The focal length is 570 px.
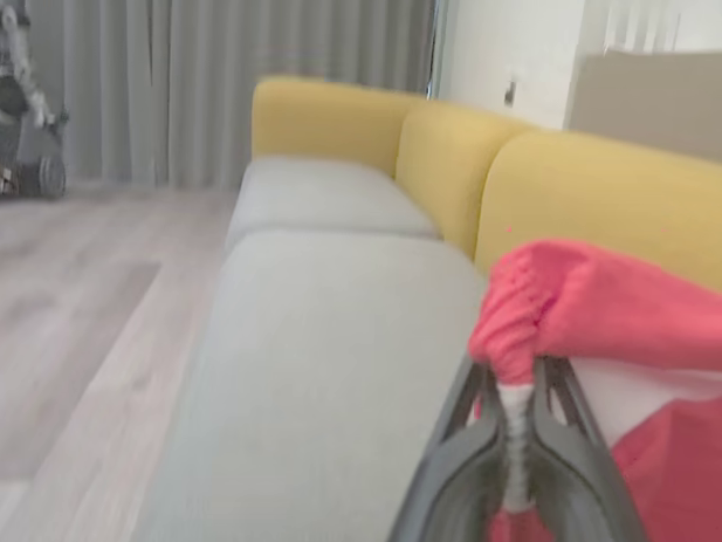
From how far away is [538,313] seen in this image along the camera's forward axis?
0.088 meters

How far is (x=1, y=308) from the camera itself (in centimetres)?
180.7

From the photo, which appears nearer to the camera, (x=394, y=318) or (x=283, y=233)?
(x=394, y=318)

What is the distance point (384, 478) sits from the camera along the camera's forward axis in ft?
1.843

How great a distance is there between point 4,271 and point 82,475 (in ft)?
3.912

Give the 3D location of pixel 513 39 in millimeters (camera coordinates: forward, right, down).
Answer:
(2145, 571, -888)

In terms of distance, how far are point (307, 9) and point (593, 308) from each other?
360.9 cm

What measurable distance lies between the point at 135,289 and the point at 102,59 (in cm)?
184.4

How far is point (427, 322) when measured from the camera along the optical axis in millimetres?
934

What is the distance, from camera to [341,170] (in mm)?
2404

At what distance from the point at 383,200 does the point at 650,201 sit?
1219 mm

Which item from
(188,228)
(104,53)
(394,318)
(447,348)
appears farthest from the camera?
(104,53)

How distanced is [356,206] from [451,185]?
296 millimetres

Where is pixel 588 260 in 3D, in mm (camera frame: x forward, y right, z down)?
(93, 38, -2)

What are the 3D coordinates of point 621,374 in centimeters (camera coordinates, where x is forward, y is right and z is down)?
(9.3, 4.5, 1.8)

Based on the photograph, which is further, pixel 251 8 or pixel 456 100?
pixel 251 8

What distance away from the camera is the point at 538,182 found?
1.138 meters

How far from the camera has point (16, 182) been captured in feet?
9.625

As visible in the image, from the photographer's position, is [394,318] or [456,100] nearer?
[394,318]

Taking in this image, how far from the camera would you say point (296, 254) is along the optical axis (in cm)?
125.5

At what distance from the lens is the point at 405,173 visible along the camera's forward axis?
2.415 meters

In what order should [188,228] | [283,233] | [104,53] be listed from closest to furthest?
[283,233] → [188,228] → [104,53]

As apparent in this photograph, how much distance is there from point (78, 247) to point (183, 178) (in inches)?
50.00
